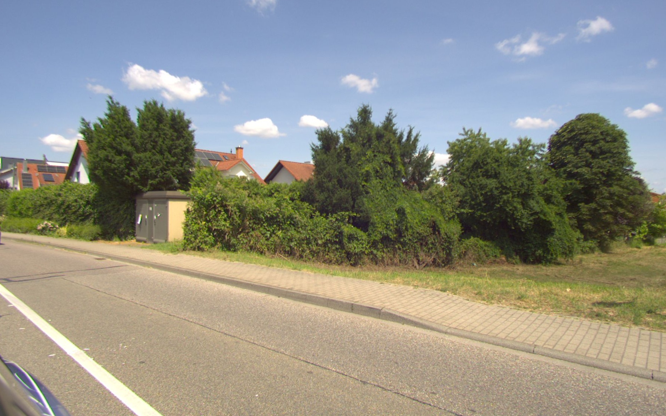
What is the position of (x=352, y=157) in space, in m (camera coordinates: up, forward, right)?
(2.40, 18.31, 0.95)

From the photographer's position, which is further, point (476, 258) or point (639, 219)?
point (639, 219)

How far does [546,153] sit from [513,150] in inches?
115

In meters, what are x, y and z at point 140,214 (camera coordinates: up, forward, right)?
(-0.30, 16.75, -8.57)

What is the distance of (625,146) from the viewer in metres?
32.0

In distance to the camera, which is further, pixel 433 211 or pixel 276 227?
pixel 433 211

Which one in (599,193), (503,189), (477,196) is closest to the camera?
(503,189)

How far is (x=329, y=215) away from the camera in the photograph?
17.8 m

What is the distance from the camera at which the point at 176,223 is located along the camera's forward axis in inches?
616

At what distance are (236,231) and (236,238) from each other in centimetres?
29

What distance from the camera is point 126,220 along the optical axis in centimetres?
1747

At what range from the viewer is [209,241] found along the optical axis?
1291cm

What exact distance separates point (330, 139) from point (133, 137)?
362 inches

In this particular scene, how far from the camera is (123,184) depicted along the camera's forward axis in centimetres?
1666

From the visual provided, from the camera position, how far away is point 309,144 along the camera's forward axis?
2160cm

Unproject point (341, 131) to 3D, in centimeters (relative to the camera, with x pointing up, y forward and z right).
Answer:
(382, 1929, 46)

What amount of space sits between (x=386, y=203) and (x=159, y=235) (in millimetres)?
10204

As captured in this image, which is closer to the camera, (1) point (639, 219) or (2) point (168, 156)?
(2) point (168, 156)

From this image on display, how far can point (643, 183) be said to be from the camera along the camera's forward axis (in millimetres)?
36828

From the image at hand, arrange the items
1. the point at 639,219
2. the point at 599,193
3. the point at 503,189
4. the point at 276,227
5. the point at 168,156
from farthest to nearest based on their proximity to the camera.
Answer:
1. the point at 639,219
2. the point at 599,193
3. the point at 503,189
4. the point at 168,156
5. the point at 276,227

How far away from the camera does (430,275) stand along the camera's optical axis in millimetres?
16612

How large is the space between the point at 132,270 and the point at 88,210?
1331 cm

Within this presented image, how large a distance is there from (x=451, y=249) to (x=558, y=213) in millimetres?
9797
